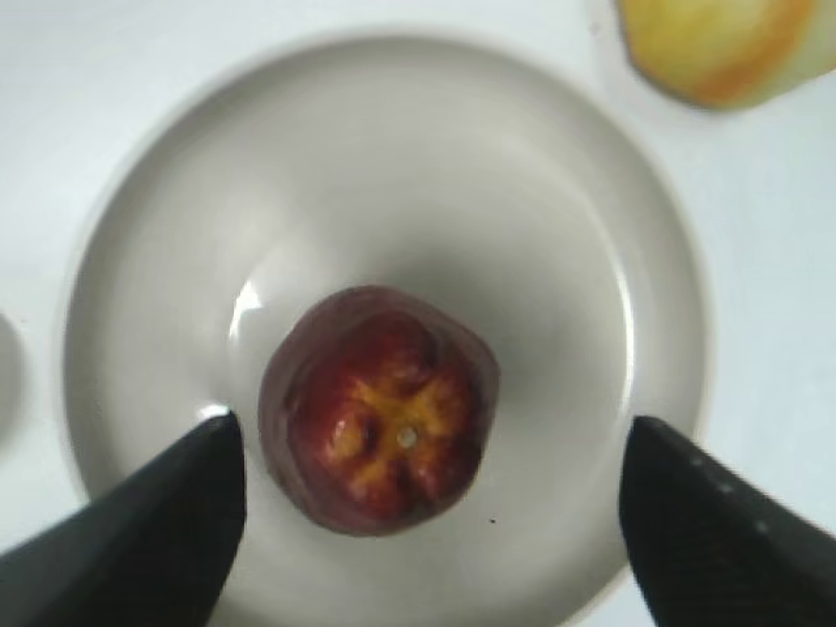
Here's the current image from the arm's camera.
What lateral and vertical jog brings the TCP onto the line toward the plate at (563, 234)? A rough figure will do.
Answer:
Right by 6 cm; up by 0 cm.
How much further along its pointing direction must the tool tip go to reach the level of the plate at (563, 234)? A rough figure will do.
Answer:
16 cm.
